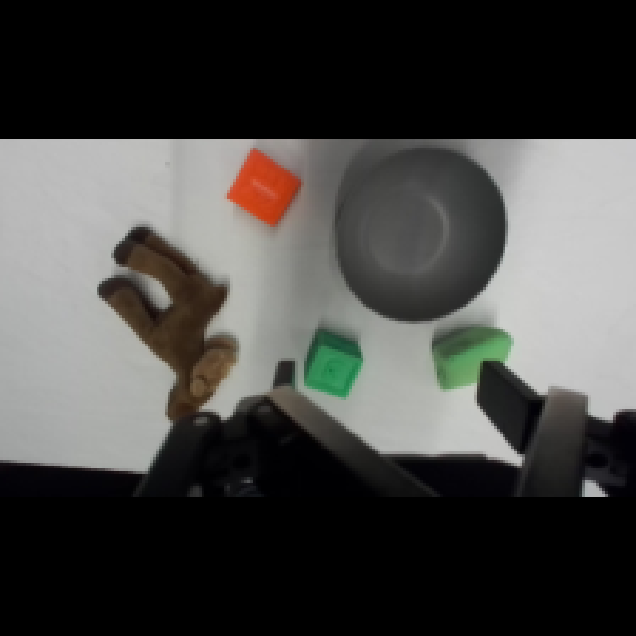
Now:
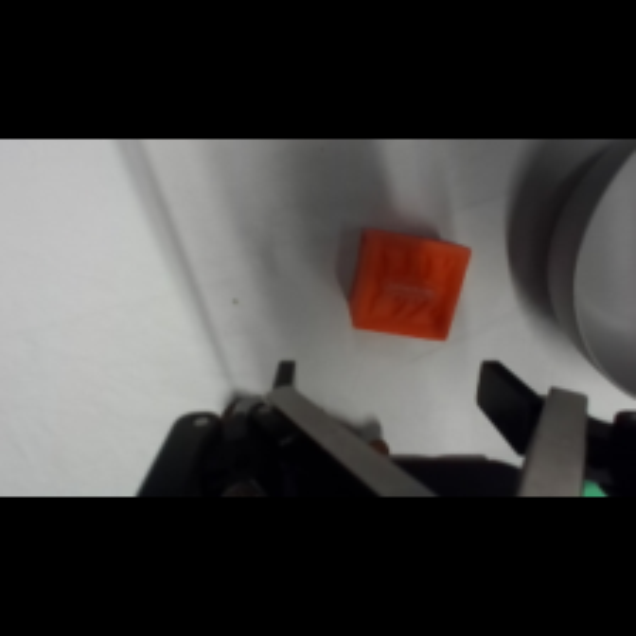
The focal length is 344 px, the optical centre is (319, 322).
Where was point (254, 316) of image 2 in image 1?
[176, 179]
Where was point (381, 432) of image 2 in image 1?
[231, 288]
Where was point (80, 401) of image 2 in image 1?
[33, 187]
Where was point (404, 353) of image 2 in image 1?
[260, 241]
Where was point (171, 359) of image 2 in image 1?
[111, 184]
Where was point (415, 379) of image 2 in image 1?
[262, 261]
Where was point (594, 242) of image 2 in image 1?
[378, 217]
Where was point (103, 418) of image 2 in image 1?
[46, 206]
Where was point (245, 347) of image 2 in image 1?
[163, 197]
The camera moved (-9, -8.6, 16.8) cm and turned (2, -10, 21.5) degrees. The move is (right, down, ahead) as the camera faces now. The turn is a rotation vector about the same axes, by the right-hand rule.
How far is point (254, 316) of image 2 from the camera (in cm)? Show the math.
Same point in image 1: (176, 179)
Lens distortion: small
With the camera's turn undone = (176, 179) rotated by (-2, 10, -21.5) degrees = (206, 248)
Shift in y = 248 - 316 = -68 px
Pixels from centre = 248 - 322 = -74 px
Depth = (focal length · move down - pixels from centre · move ahead) / shift = (344 · (-8.6) - (-74) · 16.8) / (-68) = (-2958.4 - (-1243.2)) / (-68) = -1715.2 / (-68) = 25.2 cm
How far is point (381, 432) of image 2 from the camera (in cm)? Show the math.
Same point in image 1: (231, 288)
Lens distortion: small
With the camera's turn undone = (231, 288) rotated by (-2, 10, -21.5) degrees = (288, 323)
Shift in y = 323 - 432 = -109 px
Pixels from centre = 323 - 322 = 1 px
Depth = (focal length · move down - pixels from centre · move ahead) / shift = (344 · (-8.6) - 1 · 16.8) / (-109) = (-2958.4 - 16.8) / (-109) = -2975.2 / (-109) = 27.3 cm
